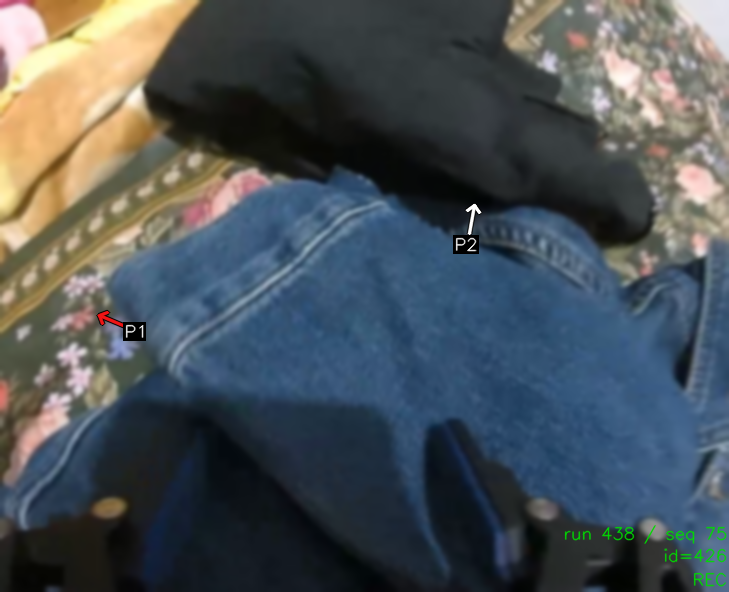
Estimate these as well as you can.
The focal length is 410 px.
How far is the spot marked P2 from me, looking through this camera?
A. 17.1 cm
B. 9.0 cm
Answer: A
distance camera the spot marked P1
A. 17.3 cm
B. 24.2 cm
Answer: A
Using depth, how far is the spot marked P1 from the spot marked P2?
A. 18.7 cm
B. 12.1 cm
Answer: A
